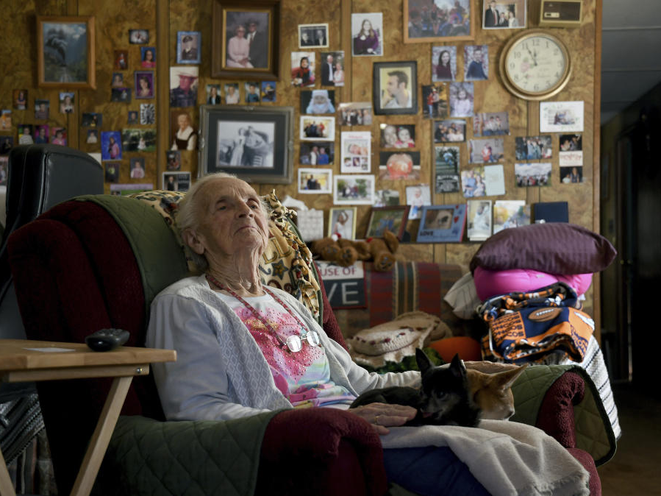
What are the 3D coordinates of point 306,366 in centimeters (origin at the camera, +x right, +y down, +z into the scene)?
(-6, 31, 176)

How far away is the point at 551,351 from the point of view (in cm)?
281

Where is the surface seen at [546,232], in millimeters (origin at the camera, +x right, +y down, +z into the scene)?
(1042, -76, 3245)

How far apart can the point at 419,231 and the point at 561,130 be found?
0.99 metres

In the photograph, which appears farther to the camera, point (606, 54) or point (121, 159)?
point (606, 54)

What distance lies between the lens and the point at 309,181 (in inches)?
156

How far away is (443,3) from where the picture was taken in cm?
392

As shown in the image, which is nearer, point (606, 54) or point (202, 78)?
point (202, 78)

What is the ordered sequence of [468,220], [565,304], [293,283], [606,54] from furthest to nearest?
[606,54] → [468,220] → [565,304] → [293,283]

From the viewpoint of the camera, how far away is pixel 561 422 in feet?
5.37

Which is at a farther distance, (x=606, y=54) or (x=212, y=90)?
(x=606, y=54)

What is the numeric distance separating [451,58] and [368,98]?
1.75 ft

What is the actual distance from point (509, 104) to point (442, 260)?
0.98 m

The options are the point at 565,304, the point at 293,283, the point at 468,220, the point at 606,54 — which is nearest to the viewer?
the point at 293,283

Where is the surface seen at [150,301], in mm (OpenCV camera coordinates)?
(-442, 131, 1648)

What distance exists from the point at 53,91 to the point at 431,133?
88.9 inches

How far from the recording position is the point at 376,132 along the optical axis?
155 inches

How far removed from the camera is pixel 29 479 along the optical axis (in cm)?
246

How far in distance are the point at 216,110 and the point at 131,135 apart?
53 centimetres

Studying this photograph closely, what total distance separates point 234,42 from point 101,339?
3.13 metres

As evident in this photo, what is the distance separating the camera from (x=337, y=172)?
3.95 metres

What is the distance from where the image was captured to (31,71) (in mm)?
4015

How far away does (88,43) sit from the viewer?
3971mm
